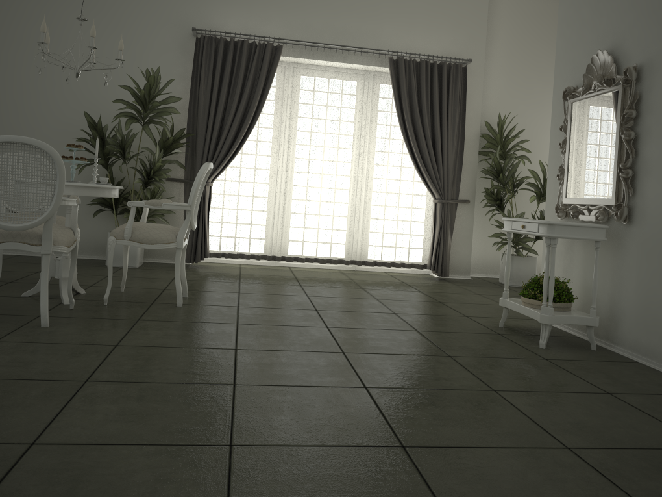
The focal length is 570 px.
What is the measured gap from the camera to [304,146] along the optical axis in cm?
664

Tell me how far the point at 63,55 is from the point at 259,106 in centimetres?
226

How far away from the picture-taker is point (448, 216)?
680 cm

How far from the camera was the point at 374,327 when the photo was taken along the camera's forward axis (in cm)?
394

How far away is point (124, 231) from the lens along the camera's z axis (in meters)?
4.00

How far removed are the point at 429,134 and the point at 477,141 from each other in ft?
2.50

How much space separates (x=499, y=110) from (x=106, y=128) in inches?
190

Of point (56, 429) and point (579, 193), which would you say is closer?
point (56, 429)

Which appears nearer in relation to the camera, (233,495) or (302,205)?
(233,495)

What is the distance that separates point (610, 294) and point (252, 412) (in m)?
2.68

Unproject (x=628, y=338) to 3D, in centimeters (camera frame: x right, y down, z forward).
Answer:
(186, 56, 365)

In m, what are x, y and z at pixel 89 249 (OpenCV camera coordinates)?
(-2.71, 0.01, 6.46)

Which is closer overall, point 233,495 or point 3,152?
point 233,495

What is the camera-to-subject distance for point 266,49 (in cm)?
630

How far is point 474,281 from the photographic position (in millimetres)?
6942

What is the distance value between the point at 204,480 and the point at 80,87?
5737mm

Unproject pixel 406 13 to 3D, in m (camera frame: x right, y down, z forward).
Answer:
(0.92, -2.85, 6.76)

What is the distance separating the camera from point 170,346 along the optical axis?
10.2 feet

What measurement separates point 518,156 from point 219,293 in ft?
13.5

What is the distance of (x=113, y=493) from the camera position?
1.61m

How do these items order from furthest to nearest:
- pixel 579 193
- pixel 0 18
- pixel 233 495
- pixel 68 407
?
pixel 0 18 → pixel 579 193 → pixel 68 407 → pixel 233 495

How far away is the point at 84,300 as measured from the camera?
13.6 feet

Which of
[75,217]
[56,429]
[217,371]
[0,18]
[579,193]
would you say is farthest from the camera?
[0,18]
